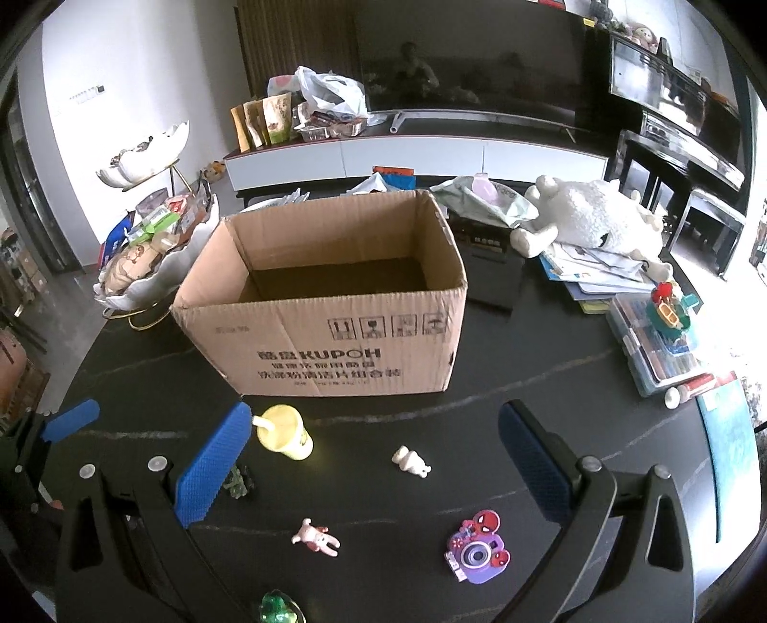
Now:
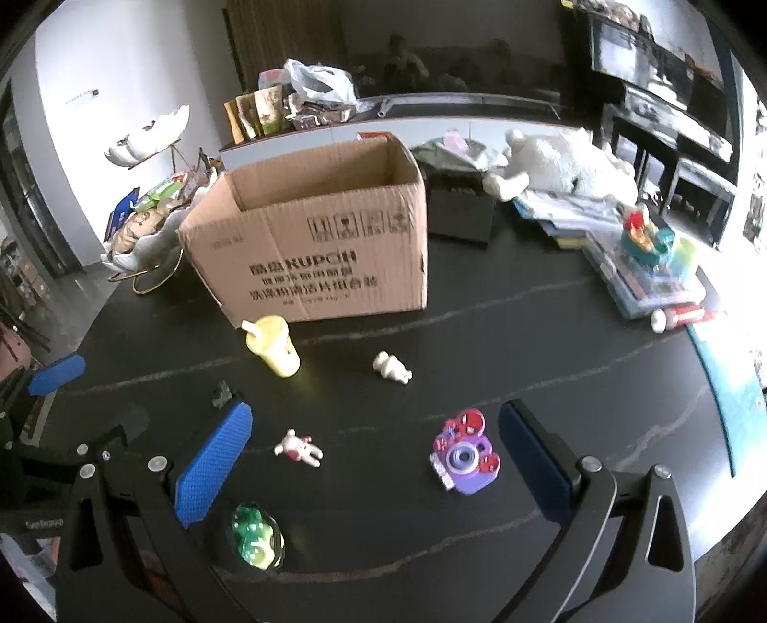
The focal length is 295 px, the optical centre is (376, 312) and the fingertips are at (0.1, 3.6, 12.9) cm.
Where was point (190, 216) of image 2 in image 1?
[187, 282]
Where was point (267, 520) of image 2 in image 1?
[290, 607]
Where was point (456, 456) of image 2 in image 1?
[471, 555]
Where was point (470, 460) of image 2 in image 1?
[483, 558]
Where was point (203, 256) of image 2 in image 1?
[203, 337]
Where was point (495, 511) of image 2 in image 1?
[502, 596]
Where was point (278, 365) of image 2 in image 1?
[291, 453]
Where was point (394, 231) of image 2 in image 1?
[428, 333]
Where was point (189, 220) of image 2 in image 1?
[186, 289]
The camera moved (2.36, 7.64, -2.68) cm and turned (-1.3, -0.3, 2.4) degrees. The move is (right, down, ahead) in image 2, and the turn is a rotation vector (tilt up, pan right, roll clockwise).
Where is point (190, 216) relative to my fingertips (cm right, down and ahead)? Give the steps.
In image 1: (187, 282)
Lens distortion: too large to triangulate
Depth ~ 24.8 cm
Right of the camera ~ -19.2 cm
Down from the camera ~ -9.9 cm
From the fingertips = (right, down, depth) - fingertips = (-19.2, -9.9, 24.8) - (0.1, 3.6, 12.9) = (-19.3, -13.5, 11.9) cm
Would closing now pinch that exact spot? no
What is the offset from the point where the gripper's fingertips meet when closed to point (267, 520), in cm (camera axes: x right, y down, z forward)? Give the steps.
In image 1: (290, 607)
Lens distortion: too large to triangulate
Depth ~ 16.9 cm
Right of the camera ~ -8.2 cm
Down from the camera ~ 15.6 cm
From the fingertips = (right, down, depth) - fingertips = (-8.2, 15.6, 16.9) - (0.1, 3.6, 12.9) = (-8.3, 12.0, 4.0) cm
Would closing now pinch that exact spot? no
